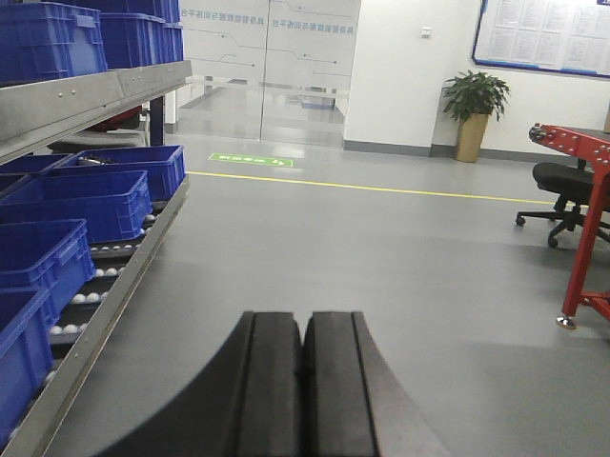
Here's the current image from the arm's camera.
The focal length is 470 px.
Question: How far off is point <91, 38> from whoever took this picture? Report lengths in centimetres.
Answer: The camera sees point <91, 38> at a depth of 113.3 centimetres.

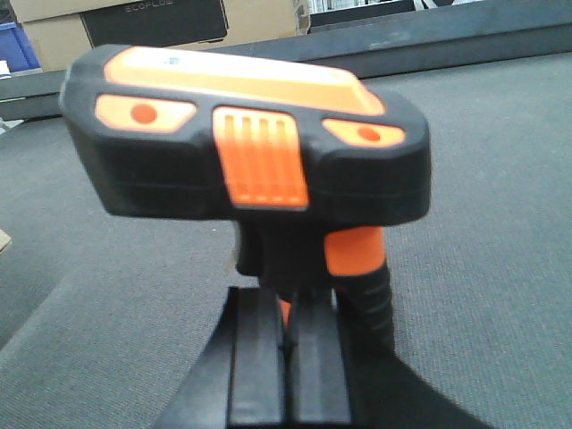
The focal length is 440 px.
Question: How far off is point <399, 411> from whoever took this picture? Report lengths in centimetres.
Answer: The camera sees point <399, 411> at a depth of 6.8 centimetres.

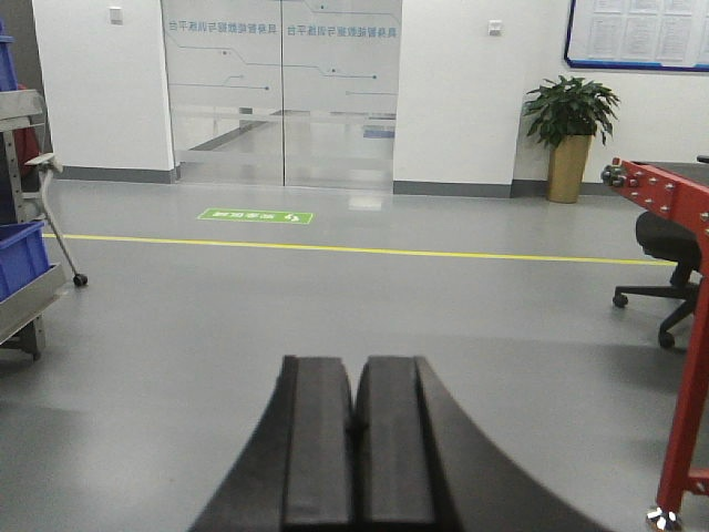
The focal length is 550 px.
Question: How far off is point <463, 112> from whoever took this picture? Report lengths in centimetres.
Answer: The camera sees point <463, 112> at a depth of 421.5 centimetres.

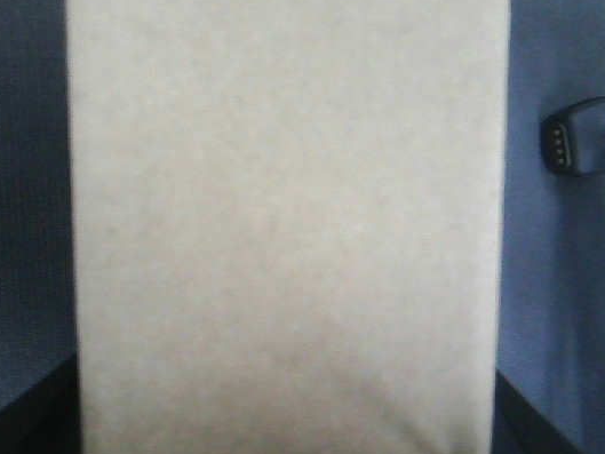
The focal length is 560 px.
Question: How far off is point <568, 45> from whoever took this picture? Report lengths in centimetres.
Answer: The camera sees point <568, 45> at a depth of 28.8 centimetres.

